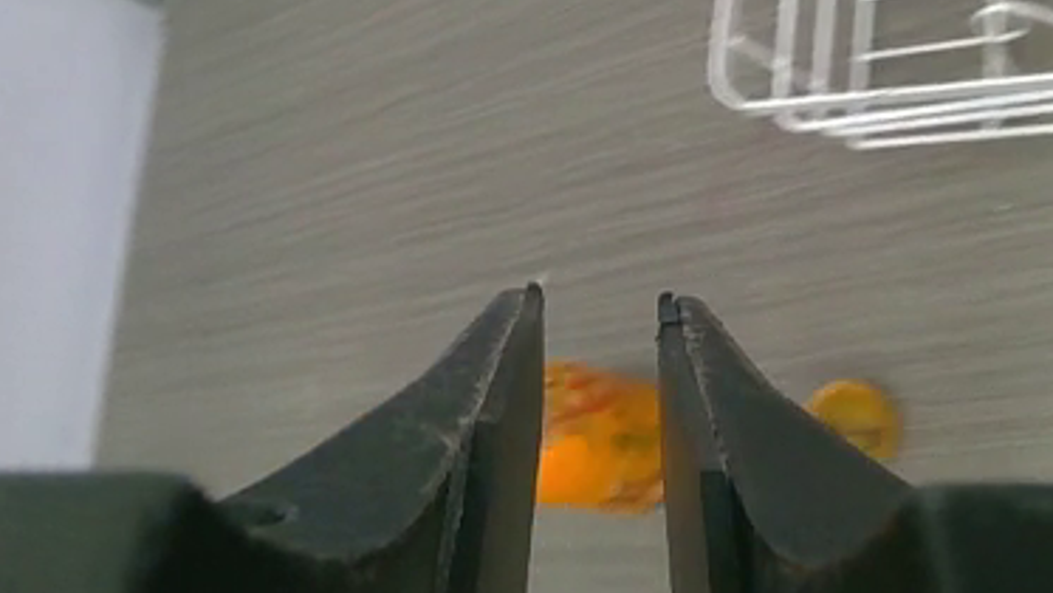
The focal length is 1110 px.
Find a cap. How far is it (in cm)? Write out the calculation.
Position in the image: (856, 413)
Edges: (826, 384), (898, 439)
Size in pixels = sqrt((898 - 826)^2 + (439 - 384)^2) = 91 px
Actual size: about 3.7 cm
Distance = focal length * actual size / size in pixels = 1110 * 3.7 / 91 = 45.1 cm
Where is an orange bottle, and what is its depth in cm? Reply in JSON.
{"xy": [602, 444], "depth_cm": 46.8}
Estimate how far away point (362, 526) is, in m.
0.070
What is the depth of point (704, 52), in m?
0.586
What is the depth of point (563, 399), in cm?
46.6
